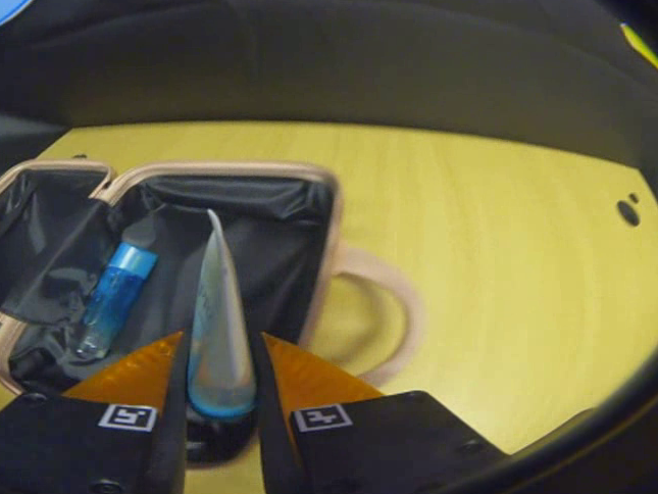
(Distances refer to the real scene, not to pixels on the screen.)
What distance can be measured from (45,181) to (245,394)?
1.285 feet

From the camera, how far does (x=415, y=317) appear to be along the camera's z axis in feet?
0.673

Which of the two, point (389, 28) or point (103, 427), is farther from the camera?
point (389, 28)

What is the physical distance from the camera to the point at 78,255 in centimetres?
21.0

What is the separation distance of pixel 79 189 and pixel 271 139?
25.7 cm

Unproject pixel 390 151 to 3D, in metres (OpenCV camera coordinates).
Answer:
(0.088, -0.133, 0.376)

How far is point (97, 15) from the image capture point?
17.0 cm

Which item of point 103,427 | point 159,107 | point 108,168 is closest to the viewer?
point 103,427

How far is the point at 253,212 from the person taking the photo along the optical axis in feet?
0.944

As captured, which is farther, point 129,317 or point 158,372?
point 129,317

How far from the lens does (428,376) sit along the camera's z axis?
215mm

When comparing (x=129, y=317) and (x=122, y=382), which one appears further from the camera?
(x=129, y=317)

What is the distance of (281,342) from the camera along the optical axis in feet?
0.438

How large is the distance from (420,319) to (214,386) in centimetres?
15.4

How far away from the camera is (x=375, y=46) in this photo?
0.266m

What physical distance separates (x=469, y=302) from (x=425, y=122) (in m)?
0.274

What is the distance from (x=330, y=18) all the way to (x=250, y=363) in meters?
0.339

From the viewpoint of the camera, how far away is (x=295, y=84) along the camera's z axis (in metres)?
0.333

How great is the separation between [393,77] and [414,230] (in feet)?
0.666

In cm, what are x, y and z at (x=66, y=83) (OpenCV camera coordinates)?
(-36.2, -28.9, 26.7)

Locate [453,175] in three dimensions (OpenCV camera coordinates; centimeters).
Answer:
(16.9, -9.5, 35.6)

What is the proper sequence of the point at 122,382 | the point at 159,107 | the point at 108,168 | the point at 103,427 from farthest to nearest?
the point at 159,107, the point at 108,168, the point at 122,382, the point at 103,427

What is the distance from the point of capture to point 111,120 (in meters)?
0.386
